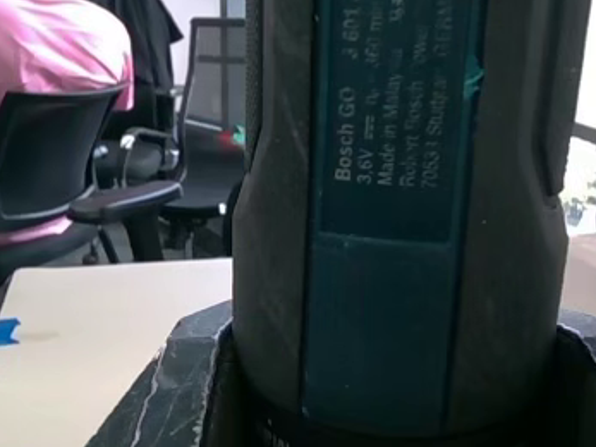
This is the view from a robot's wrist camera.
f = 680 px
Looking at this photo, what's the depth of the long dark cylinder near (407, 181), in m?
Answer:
0.063 m from the camera.
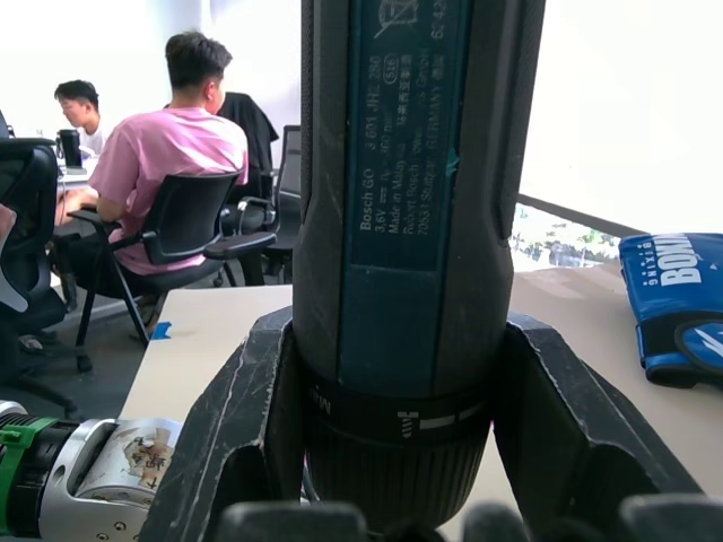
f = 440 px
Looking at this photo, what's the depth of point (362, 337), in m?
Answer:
0.068 m from the camera.
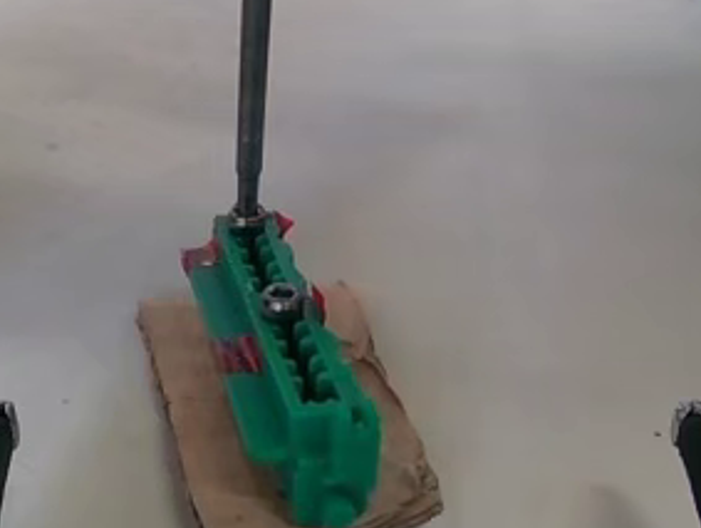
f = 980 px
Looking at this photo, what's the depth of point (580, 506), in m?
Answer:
0.114 m from the camera.
